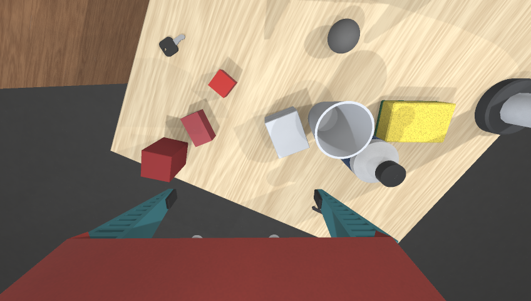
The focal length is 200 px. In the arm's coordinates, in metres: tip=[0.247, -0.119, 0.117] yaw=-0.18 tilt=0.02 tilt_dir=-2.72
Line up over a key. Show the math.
Key: pixel (170, 45)
Spot straight below the gripper: (255, 130)
Offset right in the picture ≈ -0.126 m
Offset up in the picture ≈ 0.130 m
Picture right, in the arm's axes = (cos(yaw), sin(yaw)) = (cos(-0.18), sin(-0.18)) = (0.984, -0.179)
Picture up, in the arm's axes = (-sin(yaw), cos(yaw)) = (0.179, 0.984)
Move = offset right × picture right + offset up × picture up = -0.126 × (0.984, -0.179) + 0.130 × (0.179, 0.984) = (-0.101, 0.150) m
Goal = tip + move = (0.247, -0.119) + (-0.101, 0.150) = (0.146, 0.031) m
Length of the move = √((-0.101)² + 0.150²) = 0.181 m
Lined up already (within 0.02 m)? 0.181 ≥ 0.02, so no
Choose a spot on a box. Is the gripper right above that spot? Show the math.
Box: pixel (286, 132)
Spot straight below the gripper: (255, 130)
Offset right in the picture ≈ 0.048 m
Offset up in the picture ≈ 0.010 m
Picture right, in the arm's axes = (cos(yaw), sin(yaw)) = (cos(-0.18), sin(-0.18)) = (0.984, -0.179)
Picture up, in the arm's axes = (-sin(yaw), cos(yaw)) = (0.179, 0.984)
Move = offset right × picture right + offset up × picture up = 0.048 × (0.984, -0.179) + 0.010 × (0.179, 0.984) = (0.049, 0.001) m
Goal = tip + move = (0.247, -0.119) + (0.049, 0.001) = (0.296, -0.118) m
Length of the move = √(0.049² + 0.001²) = 0.049 m
Lined up (within 0.02 m)? 0.049 ≥ 0.02, so no
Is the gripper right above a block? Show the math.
Block: pixel (198, 128)
Spot straight below the gripper: (255, 130)
Offset right in the picture ≈ -0.089 m
Offset up in the picture ≈ 0.010 m
Picture right, in the arm's axes = (cos(yaw), sin(yaw)) = (cos(-0.18), sin(-0.18)) = (0.984, -0.179)
Picture up, in the arm's axes = (-sin(yaw), cos(yaw)) = (0.179, 0.984)
Move = offset right × picture right + offset up × picture up = -0.089 × (0.984, -0.179) + 0.010 × (0.179, 0.984) = (-0.086, 0.026) m
Goal = tip + move = (0.247, -0.119) + (-0.086, 0.026) = (0.161, -0.093) m
Length of the move = √((-0.086)² + 0.026²) = 0.090 m
Lined up (within 0.02 m)? 0.090 ≥ 0.02, so no
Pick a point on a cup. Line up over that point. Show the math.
Cup: pixel (341, 128)
Spot straight below the gripper: (255, 130)
Offset right in the picture ≈ 0.139 m
Offset up in the picture ≈ 0.013 m
Picture right, in the arm's axes = (cos(yaw), sin(yaw)) = (cos(-0.18), sin(-0.18)) = (0.984, -0.179)
Picture up, in the arm's axes = (-sin(yaw), cos(yaw)) = (0.179, 0.984)
Move = offset right × picture right + offset up × picture up = 0.139 × (0.984, -0.179) + 0.013 × (0.179, 0.984) = (0.139, -0.012) m
Goal = tip + move = (0.247, -0.119) + (0.139, -0.012) = (0.386, -0.131) m
Length of the move = √(0.139² + (-0.012)²) = 0.140 m
Lined up already (within 0.02 m)? 0.140 ≥ 0.02, so no
